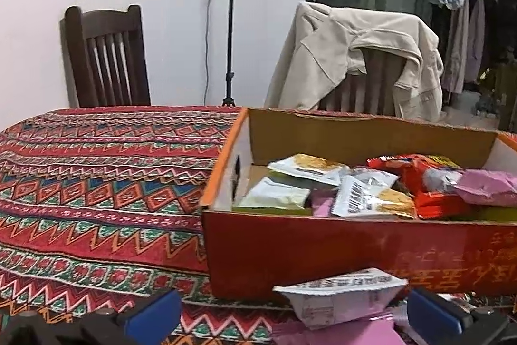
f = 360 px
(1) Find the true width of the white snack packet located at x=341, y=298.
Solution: 2.5 cm
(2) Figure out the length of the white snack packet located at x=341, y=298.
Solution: 5.7 cm
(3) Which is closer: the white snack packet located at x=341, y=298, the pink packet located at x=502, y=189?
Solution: the white snack packet
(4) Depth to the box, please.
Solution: 20.5 cm
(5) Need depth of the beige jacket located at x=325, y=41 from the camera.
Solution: 106.1 cm
